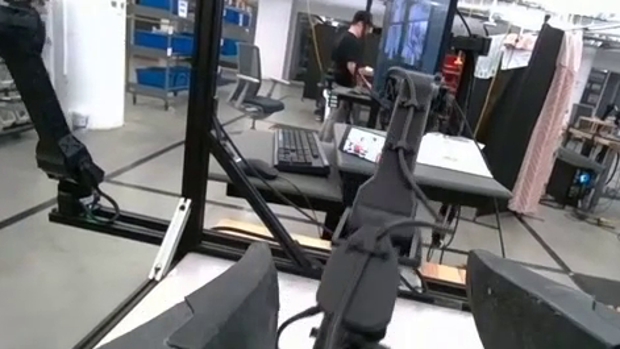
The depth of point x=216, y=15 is 0.70 m.
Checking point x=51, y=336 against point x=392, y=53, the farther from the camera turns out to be point x=51, y=336.
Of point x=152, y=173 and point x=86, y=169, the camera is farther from point x=152, y=173.
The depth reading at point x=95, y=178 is 0.84 m.
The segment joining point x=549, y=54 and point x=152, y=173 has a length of 3.32 m.
